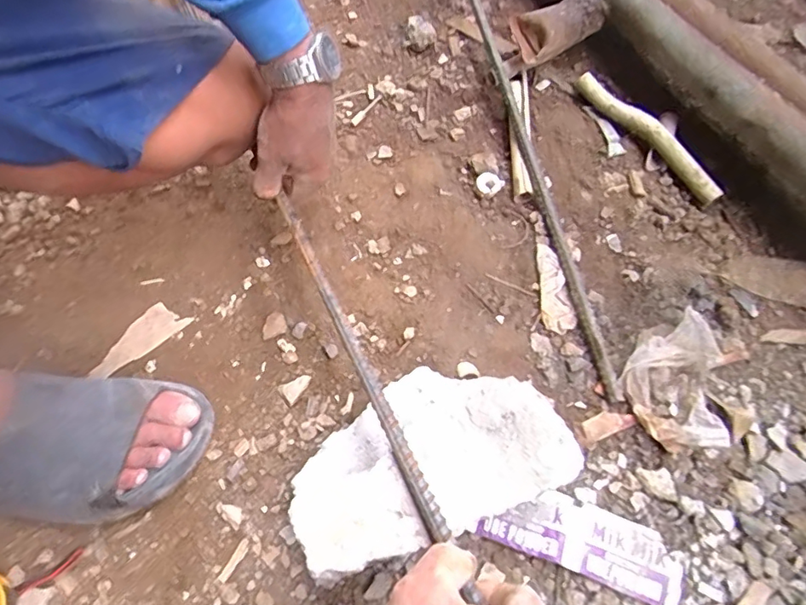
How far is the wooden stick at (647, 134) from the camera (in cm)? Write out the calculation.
Edge pixels: (582, 74), (720, 197)
True span ~ 21.9 cm
Span in the image = sqrt((720 - 582)**2 + (197 - 74)**2) = 185 px
Focal length ~ 530 px
Depth = focal length * true span / span in the image = 530 * 21.9 / 185 = 62.7 cm
